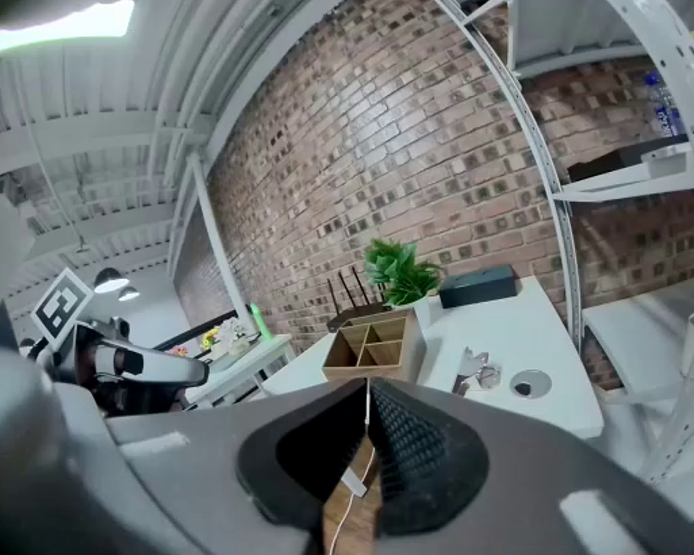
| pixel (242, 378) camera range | 33.3 in |
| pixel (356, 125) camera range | 30.3 in |
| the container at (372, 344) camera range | 15.8 in |
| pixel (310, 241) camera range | 44.7 in |
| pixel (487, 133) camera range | 19.5 in |
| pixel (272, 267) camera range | 56.9 in |
